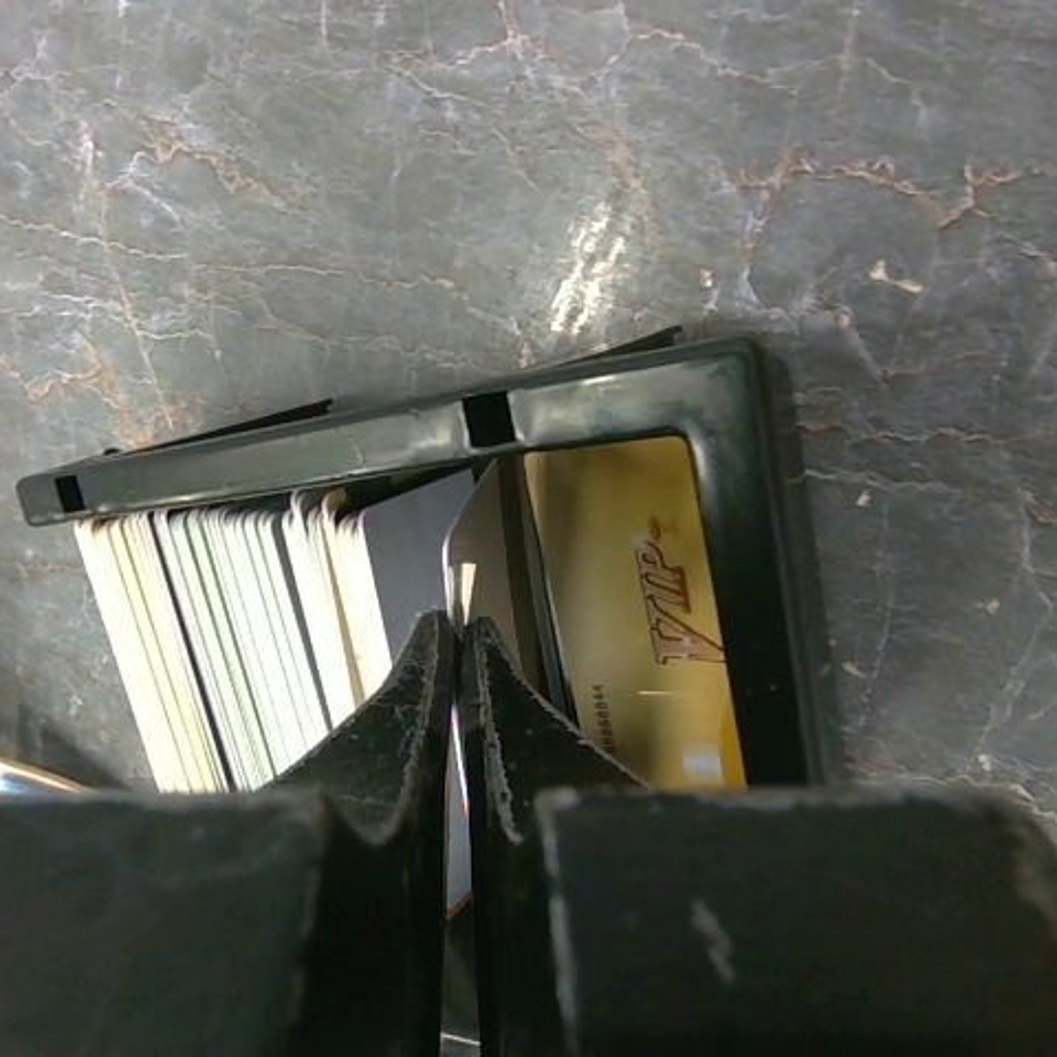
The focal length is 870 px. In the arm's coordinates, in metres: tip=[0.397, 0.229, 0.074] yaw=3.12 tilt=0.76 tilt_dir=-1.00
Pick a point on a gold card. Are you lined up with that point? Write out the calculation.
Gold card: at (637, 595)
Where the gripper would land if lowered straight down: (563, 553)
Error right in the image ≈ 0.017 m
Error up in the image ≈ -0.008 m
Image right, in the arm's axes = (cos(yaw), sin(yaw)) = (cos(3.12), sin(3.12)) = (-1.000, 0.022)
Image up, in the arm's axes = (-sin(yaw), cos(yaw)) = (-0.022, -1.000)
Move = error right × image right + error up × image up = 0.017 × (-1.000, 0.022) + (-0.008) × (-0.022, -1.000) = (-0.017, 0.008) m
New position = tip + move = (0.397, 0.229) + (-0.017, 0.008) = (0.380, 0.237) m
Length of the move = √((-0.017)² + 0.008²) = 0.019 m
Lined up (within 0.02 m)? 0.019 < 0.02, so yes
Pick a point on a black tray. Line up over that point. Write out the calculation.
Black tray: at (406, 434)
Where the gripper would land if lowered straight down: (563, 553)
Error right in the image ≈ 0.003 m
Error up in the image ≈ 0.038 m
Image right, in the arm's axes = (cos(yaw), sin(yaw)) = (cos(3.12), sin(3.12)) = (-1.000, 0.022)
Image up, in the arm's axes = (-sin(yaw), cos(yaw)) = (-0.022, -1.000)
Move = error right × image right + error up × image up = 0.003 × (-1.000, 0.022) + 0.038 × (-0.022, -1.000) = (-0.004, -0.038) m
New position = tip + move = (0.397, 0.229) + (-0.004, -0.038) = (0.393, 0.191) m
Length of the move = √((-0.004)² + (-0.038)²) = 0.038 m
Lined up already (within 0.02 m)? 0.038 ≥ 0.02, so no
